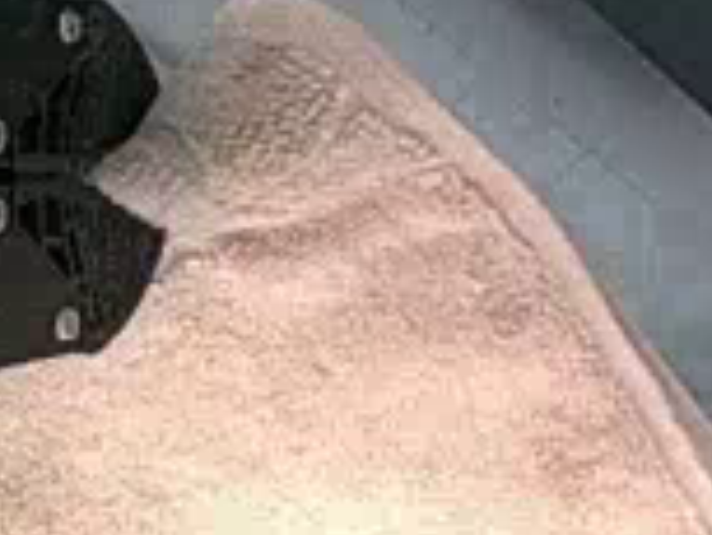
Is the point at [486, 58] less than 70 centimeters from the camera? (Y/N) N
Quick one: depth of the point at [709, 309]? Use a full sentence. The point at [709, 309] sits 123.8 centimeters from the camera.
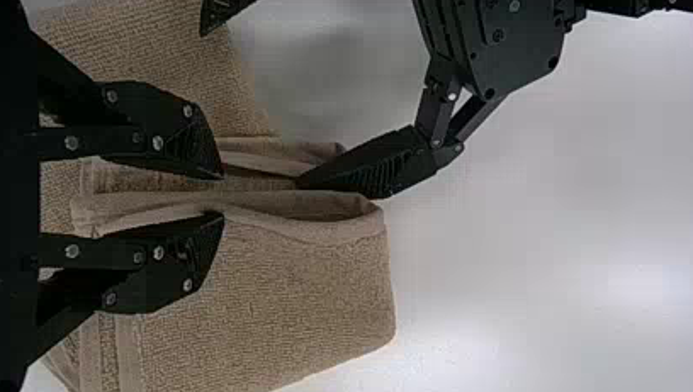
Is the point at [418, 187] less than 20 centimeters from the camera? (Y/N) N
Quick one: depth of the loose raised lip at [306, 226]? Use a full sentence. The loose raised lip at [306, 226] sits 21.3 centimeters from the camera.
